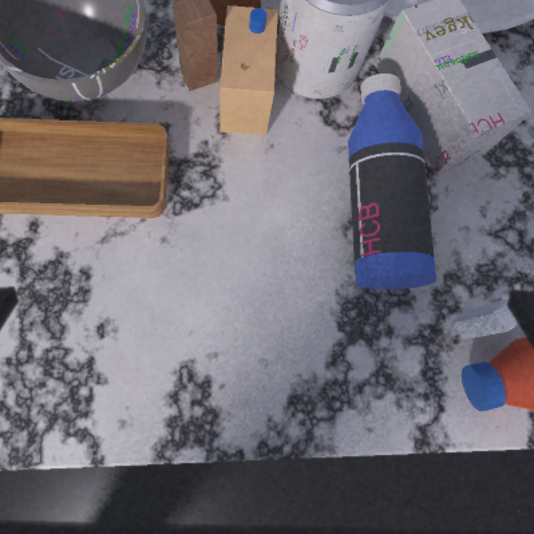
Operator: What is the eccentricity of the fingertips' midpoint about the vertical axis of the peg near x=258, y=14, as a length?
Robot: ~23.1 centimeters.
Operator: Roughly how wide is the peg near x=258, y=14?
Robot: ~1.2 centimeters.
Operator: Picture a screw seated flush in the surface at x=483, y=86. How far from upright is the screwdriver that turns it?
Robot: ~0 degrees.
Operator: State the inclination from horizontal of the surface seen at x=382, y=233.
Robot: ~32 degrees.
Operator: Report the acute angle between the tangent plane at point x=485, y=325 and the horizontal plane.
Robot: ~90 degrees.
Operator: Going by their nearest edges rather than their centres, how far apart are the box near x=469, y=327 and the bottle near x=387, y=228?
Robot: ~3.3 centimeters.
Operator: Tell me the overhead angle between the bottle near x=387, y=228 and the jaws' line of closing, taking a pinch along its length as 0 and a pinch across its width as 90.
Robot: ~90 degrees.
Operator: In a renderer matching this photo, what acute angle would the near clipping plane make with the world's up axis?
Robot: ~76 degrees.
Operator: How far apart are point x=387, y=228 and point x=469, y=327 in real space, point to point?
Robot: ~9.3 centimeters.
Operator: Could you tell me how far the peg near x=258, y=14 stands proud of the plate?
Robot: ~1.2 centimeters.
